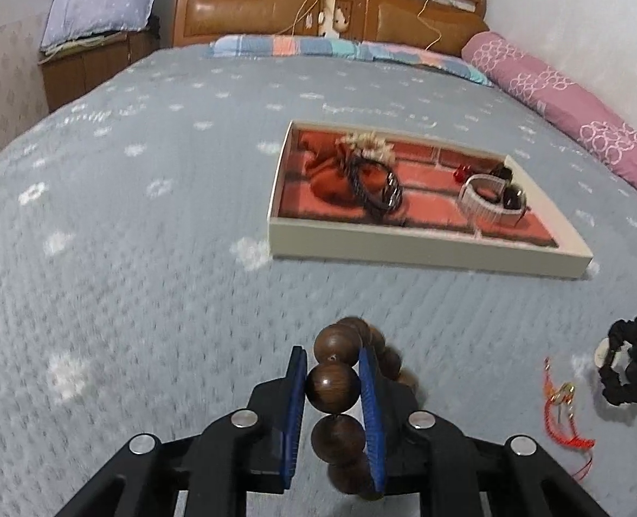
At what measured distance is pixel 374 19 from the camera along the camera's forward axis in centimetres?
144.9

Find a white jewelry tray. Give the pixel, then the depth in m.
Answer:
(419,249), 0.263 m

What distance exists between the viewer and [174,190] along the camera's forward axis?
1.099ft

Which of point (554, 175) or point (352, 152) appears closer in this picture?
point (352, 152)

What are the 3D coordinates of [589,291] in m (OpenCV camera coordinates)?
(0.293, 0.032, 0.274)

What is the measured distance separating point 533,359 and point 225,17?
1875 millimetres

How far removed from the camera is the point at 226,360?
19.5 centimetres

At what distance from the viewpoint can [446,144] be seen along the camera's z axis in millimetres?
439

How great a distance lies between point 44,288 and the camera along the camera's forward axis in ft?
0.694

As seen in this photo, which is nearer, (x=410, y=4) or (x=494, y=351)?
(x=494, y=351)

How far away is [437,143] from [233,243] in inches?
12.86

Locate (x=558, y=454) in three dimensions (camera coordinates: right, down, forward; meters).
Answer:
(0.158, 0.128, 0.150)

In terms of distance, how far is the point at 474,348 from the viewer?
0.709 feet

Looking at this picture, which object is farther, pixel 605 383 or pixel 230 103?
pixel 230 103

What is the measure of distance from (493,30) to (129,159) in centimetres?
206.8

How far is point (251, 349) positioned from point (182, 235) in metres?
0.134

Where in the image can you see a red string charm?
(562,412)

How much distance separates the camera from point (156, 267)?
24.7 centimetres

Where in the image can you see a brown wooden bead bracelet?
[335, 390]

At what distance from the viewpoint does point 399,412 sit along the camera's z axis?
0.077 metres
